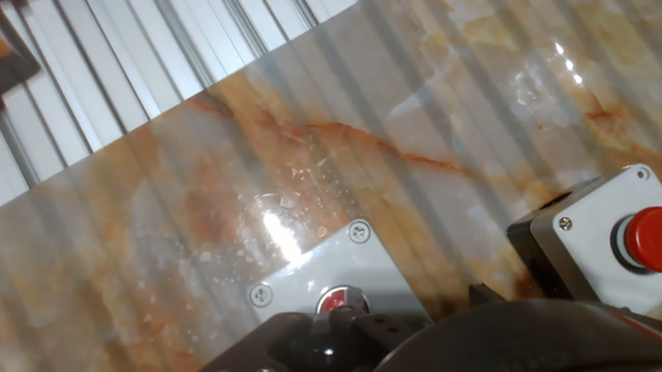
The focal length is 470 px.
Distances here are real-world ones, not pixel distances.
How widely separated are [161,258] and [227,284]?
0.157ft

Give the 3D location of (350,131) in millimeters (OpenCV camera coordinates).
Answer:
(9, -41, 342)

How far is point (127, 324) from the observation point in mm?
311

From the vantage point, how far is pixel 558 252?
0.278 m

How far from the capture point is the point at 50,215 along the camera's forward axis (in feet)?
1.055

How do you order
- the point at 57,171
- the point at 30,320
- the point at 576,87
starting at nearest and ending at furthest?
the point at 30,320, the point at 57,171, the point at 576,87

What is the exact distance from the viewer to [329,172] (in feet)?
1.103

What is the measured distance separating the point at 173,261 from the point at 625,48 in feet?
1.229

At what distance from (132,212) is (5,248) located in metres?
0.086

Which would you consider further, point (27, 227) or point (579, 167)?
point (579, 167)

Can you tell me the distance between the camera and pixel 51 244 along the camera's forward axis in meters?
0.318

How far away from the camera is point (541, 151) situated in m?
0.347

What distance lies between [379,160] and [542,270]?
5.21 inches

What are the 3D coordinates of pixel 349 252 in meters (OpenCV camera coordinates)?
(0.006, 0.034, 0.242)

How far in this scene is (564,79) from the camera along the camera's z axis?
358mm

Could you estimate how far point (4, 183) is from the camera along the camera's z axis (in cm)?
32.5

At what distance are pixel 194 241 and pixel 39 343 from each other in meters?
0.117

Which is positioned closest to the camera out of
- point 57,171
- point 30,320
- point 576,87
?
point 30,320

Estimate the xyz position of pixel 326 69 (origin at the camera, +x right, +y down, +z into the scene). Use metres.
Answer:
(-0.009, -0.089, 0.350)

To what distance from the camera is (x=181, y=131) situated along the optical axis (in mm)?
337

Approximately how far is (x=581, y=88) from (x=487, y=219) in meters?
0.127

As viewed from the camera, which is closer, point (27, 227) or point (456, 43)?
point (27, 227)
